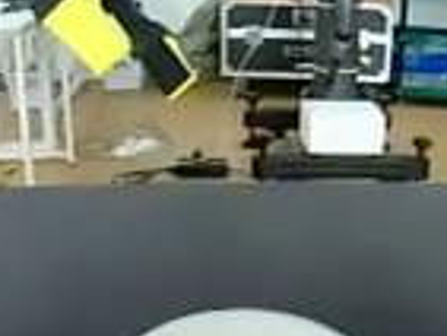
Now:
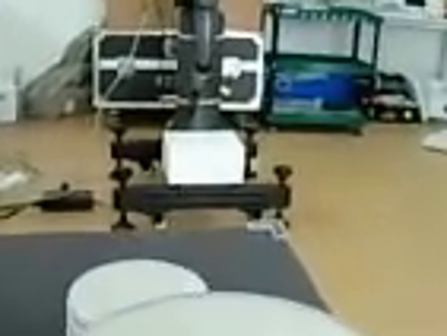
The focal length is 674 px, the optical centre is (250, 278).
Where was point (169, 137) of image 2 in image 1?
[308, 106]
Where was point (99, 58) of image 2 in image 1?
[227, 27]
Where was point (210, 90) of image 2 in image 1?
[351, 59]
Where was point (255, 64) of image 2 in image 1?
[383, 37]
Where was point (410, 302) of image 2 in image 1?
out of view
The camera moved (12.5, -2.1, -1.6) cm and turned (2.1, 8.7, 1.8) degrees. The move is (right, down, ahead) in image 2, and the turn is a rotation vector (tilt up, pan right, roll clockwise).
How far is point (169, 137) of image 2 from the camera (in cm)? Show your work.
In image 1: (308, 106)
Lens distortion: too large to triangulate
Depth by eye ≈ 252.0 cm
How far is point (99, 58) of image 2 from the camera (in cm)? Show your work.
In image 1: (227, 27)
Lens distortion: too large to triangulate
Depth by eye ≈ 346.1 cm
